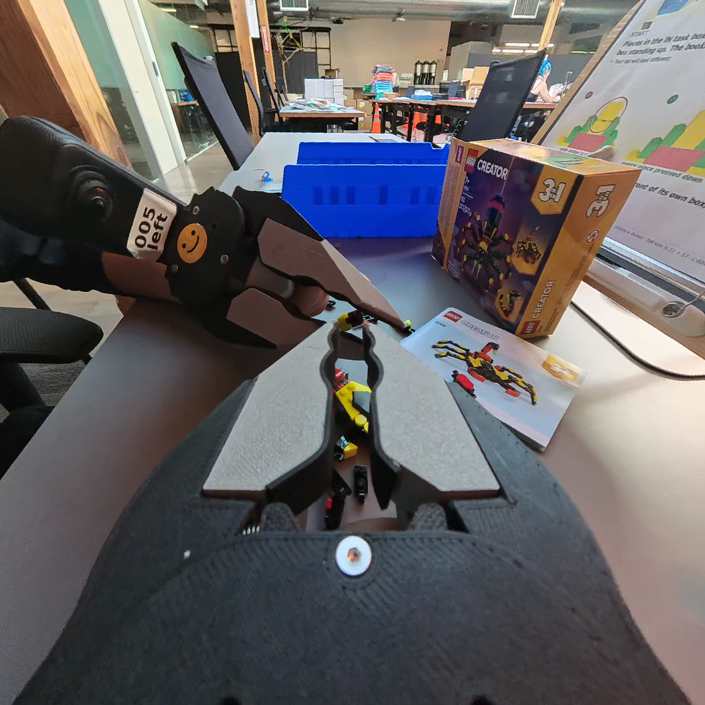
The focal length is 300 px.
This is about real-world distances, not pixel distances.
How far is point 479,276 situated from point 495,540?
306 mm

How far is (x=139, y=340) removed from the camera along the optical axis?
28.0 cm

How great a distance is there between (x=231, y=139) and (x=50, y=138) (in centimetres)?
115.0

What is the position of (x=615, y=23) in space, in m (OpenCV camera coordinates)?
(4.160, -5.205, 4.677)

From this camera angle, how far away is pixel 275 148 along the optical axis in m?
1.185

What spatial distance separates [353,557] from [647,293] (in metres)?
0.273

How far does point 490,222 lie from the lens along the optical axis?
287mm

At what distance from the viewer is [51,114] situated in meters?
0.750

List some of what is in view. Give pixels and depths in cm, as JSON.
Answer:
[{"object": "booklet", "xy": [496, 373], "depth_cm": 24.7}, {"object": "blue bin", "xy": [362, 198], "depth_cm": 42.7}]

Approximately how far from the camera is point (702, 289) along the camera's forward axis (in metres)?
0.198

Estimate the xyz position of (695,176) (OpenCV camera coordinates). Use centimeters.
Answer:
(25.2, -12.9, 21.8)

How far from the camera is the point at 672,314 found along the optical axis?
0.662ft

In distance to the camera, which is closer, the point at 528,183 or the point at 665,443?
the point at 665,443

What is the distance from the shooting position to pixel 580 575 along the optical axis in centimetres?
5.1

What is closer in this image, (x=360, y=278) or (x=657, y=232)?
(x=360, y=278)

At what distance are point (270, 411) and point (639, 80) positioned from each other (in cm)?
42.5

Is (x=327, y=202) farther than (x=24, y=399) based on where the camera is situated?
No

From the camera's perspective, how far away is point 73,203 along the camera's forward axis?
0.128m
